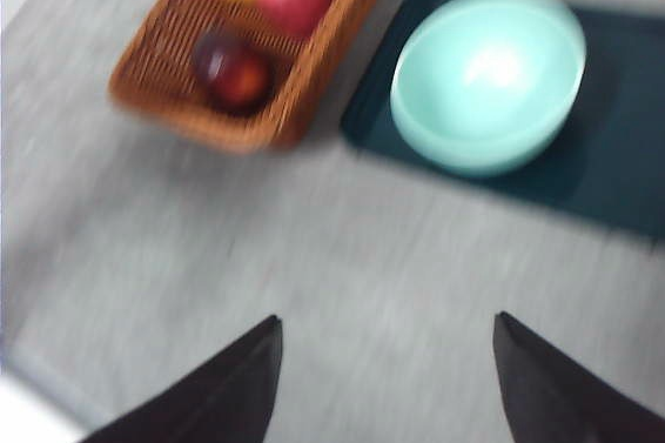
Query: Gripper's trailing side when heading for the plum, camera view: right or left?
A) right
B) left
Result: A
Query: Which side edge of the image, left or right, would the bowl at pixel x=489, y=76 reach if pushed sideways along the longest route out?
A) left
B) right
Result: A
